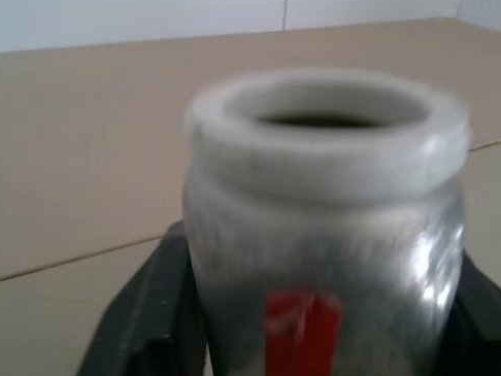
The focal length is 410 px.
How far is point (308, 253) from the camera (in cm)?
5.4
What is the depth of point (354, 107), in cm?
6.8
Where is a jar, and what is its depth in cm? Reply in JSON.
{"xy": [287, 196], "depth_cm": 5.3}
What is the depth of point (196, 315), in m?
0.070
